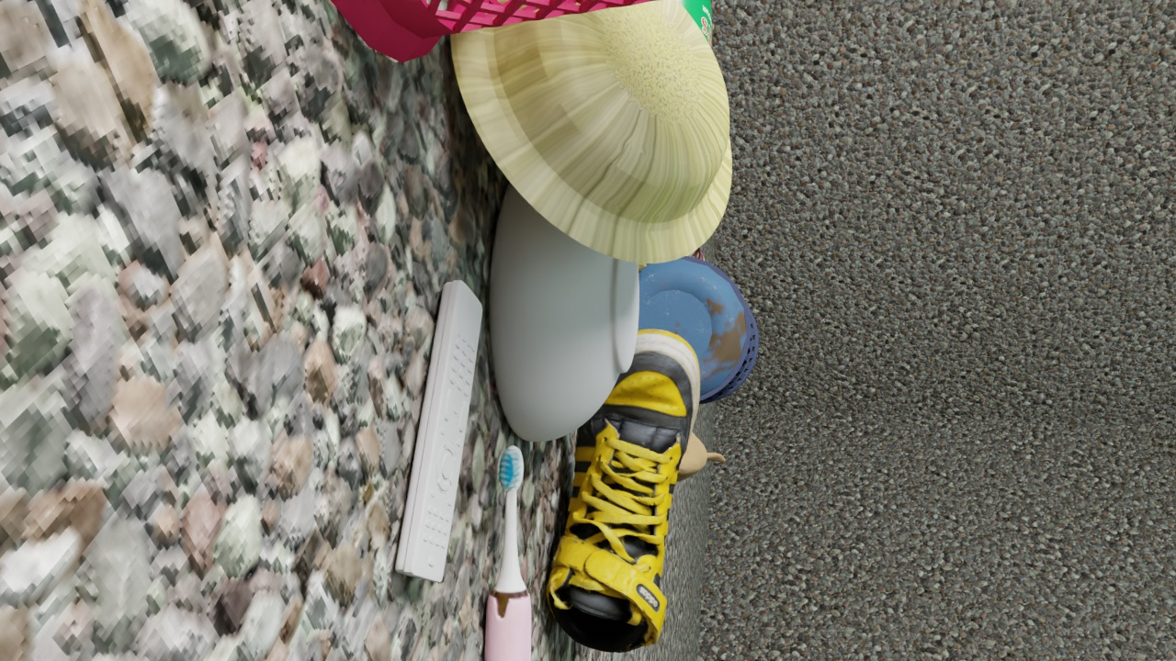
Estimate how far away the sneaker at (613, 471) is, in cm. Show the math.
Opposite edges: (649, 330), (598, 650)
True span across the line of sight ≈ 23.0 cm
Span in pixels = sqrt((649 - 598)^2 + (650 - 330)^2) = 324 px
Focal length ≈ 840 px
Distance = focal length * true span / span in pixels = 840 * 23.0 / 324 = 59.6 cm
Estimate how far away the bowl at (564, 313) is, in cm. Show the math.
Opposite edges: (523, 197), (523, 439)
True span across the line of sight ≈ 15.2 cm
Span in pixels = 439 - 197 = 242 px
Distance = focal length * true span / span in pixels = 840 * 15.2 / 242 = 52.8 cm
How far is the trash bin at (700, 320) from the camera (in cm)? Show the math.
Opposite edges: (649, 264), (746, 379)
True span across the line of sight ≈ 14.6 cm
Span in pixels = sqrt((746 - 649)^2 + (379 - 264)^2) = 150 px
Distance = focal length * true span / span in pixels = 840 * 14.6 / 150 = 81.8 cm
